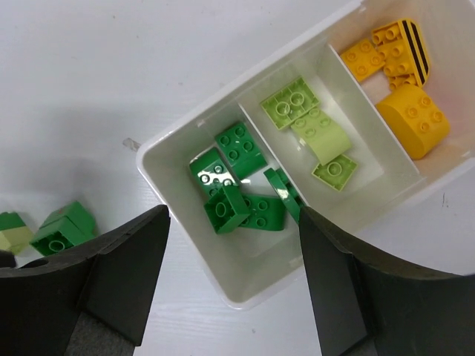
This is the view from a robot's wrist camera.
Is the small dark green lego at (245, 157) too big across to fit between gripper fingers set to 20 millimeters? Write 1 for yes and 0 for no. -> 1
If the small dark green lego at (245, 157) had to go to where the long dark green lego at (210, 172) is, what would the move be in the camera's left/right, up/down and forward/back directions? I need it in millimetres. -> left 33 millimeters / down 14 millimeters / forward 1 millimeter
